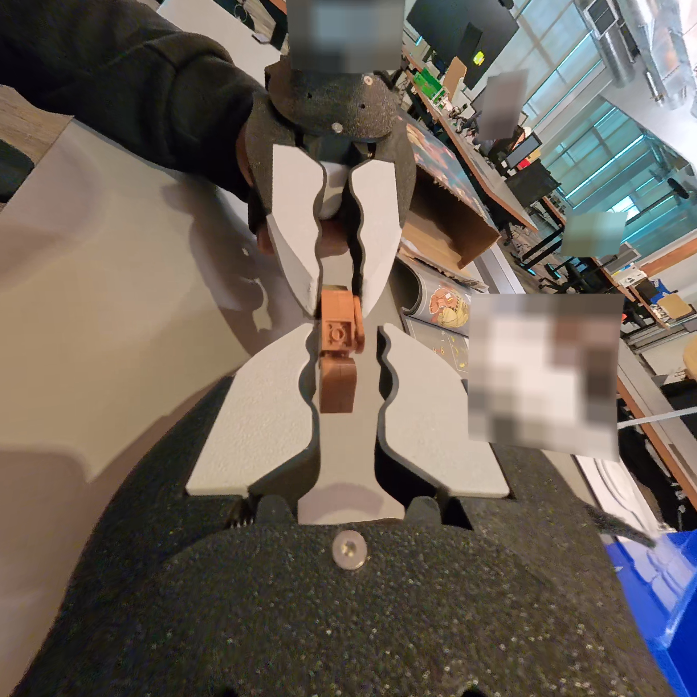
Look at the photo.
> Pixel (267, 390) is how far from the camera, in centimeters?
about 8.9 cm
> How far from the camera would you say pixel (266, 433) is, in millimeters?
about 75 mm
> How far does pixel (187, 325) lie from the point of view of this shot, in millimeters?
about 186 mm
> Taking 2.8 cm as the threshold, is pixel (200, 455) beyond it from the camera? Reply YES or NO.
YES
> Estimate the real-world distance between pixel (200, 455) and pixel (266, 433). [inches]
about 0.6 in
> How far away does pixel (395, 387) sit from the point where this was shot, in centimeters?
about 9.0 cm
